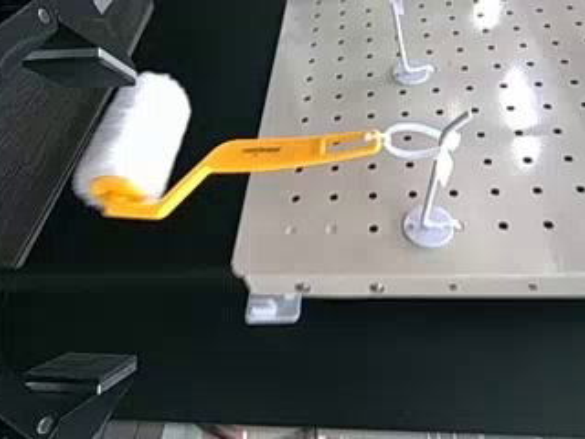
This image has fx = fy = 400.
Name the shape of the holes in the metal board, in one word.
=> Round
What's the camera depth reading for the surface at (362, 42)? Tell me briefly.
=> Roughly 0.400 m from the viewpoint.
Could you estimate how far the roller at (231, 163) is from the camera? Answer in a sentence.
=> That's 0.216 m.
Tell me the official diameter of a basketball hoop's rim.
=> A regulation basketball rim is 18 inches (about 46 cm) in diameter.
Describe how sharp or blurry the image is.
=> Slightly blurry and low resolution
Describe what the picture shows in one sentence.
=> A paint roller with a yellow handle and a white fluffy cover hangs by a white loop from a hook on a perforated metal board, with dark gripper fingers at the left edge.
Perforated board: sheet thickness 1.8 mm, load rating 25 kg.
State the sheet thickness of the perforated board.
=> 1.8 mm
